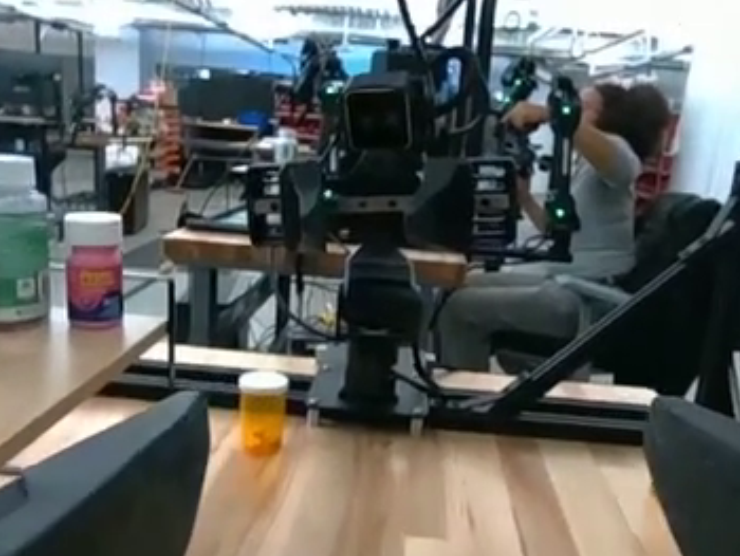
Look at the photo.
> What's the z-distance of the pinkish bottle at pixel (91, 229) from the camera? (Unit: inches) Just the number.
19.0
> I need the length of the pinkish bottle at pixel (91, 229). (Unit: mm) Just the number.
84
